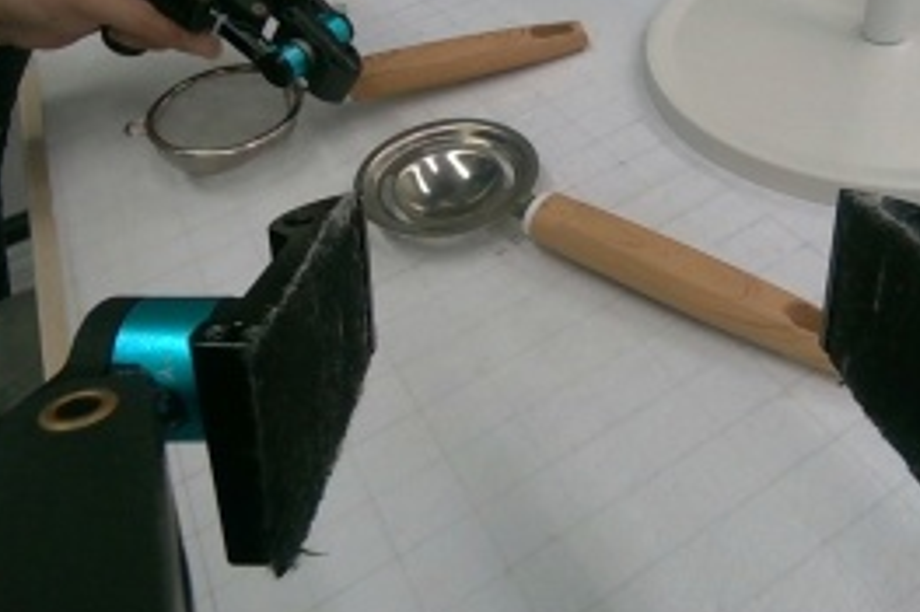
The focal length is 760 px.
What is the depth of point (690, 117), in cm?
31.0
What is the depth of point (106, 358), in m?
0.074
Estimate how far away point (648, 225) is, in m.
0.282
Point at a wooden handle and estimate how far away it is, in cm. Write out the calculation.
Pixel: (673, 274)
Edges: (675, 305), (700, 251)
Size in the image = sqrt((700 - 675)^2 + (305 - 251)^2) = 60 px
True size: about 1.9 cm
Depth = focal length * true size / size in the image = 760 * 1.9 / 60 = 24.1 cm
